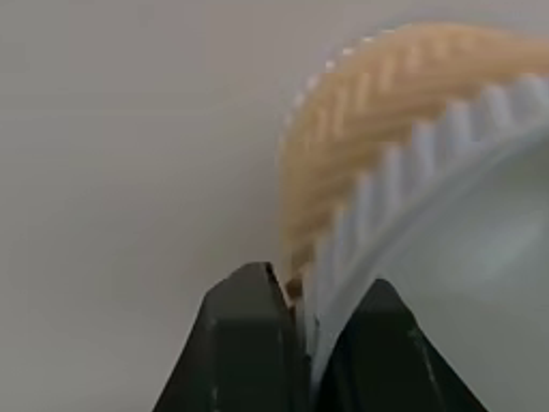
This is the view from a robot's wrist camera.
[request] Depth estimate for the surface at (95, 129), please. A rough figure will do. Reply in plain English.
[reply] Looks like 17 centimeters.
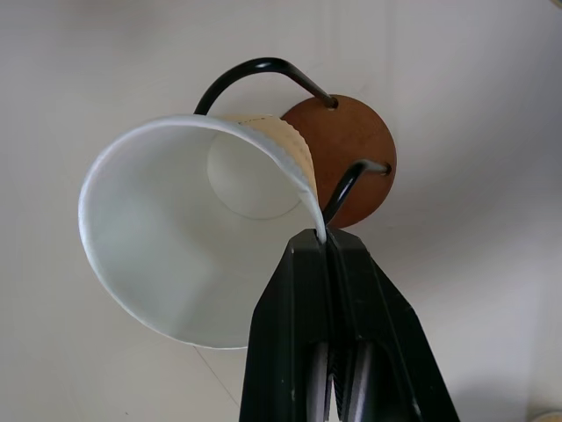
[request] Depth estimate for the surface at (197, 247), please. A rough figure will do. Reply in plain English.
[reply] Looks like 14 centimeters.
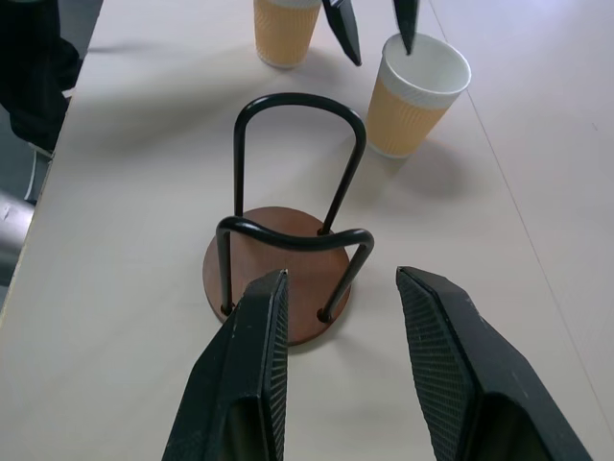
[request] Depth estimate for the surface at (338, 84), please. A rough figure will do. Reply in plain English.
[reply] Looks like 38 centimeters.
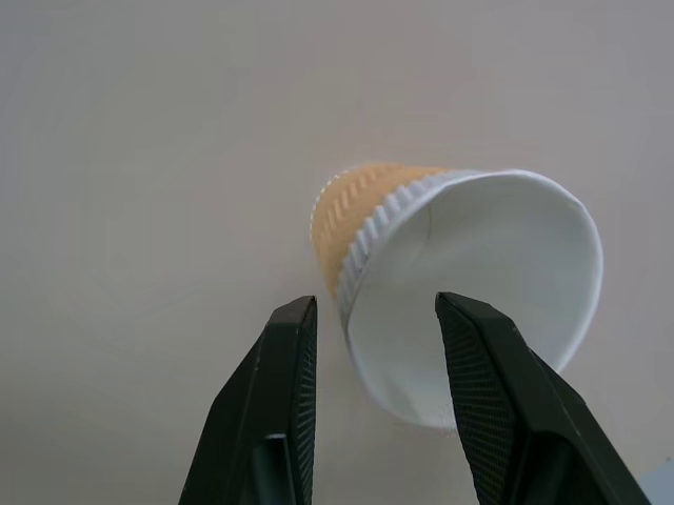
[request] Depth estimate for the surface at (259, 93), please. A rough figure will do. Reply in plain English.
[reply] Looks like 16 centimeters.
